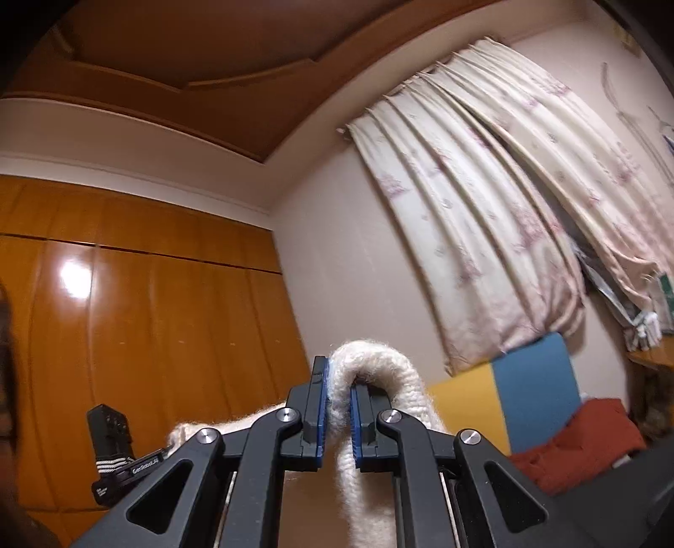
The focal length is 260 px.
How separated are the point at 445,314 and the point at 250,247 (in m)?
1.560

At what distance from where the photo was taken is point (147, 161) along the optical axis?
1335mm

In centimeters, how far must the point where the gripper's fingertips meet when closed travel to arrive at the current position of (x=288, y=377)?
173.7

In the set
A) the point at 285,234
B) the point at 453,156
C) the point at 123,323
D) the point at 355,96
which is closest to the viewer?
the point at 123,323

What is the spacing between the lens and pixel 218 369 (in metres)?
1.364

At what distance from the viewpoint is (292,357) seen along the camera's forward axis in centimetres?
186.2

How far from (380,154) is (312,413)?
5.811ft

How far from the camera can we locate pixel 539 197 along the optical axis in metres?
0.921

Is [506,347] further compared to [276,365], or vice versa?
[276,365]

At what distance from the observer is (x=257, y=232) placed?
2.166m

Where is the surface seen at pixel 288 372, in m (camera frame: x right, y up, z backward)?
(-0.338, -0.547, -1.764)

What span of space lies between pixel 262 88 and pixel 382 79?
2.864 feet

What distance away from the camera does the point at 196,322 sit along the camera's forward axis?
138.6 centimetres

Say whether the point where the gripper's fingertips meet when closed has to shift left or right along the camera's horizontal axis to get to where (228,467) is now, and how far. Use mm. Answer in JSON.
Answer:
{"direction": "left", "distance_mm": 36}

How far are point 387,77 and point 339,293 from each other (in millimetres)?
1705

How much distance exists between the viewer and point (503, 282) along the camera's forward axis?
3.445 feet

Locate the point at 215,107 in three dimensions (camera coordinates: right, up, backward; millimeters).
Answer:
(-812, 1258, -1259)

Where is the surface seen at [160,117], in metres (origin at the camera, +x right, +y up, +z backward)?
(-1.182, 1.193, -1.132)

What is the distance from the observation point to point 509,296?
1021 millimetres

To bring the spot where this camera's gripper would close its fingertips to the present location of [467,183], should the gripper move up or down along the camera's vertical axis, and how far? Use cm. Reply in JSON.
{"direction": "up", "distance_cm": 62.8}

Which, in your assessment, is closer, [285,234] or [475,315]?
[475,315]

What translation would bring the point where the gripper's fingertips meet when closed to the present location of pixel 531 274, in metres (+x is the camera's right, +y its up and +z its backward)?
(0.891, 0.129, -0.803)

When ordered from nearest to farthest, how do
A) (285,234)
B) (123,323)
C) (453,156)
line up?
(123,323) < (453,156) < (285,234)

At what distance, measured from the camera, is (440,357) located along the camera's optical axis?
1367 mm

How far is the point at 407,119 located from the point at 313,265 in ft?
4.298

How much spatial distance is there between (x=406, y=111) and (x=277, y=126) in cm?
93.5
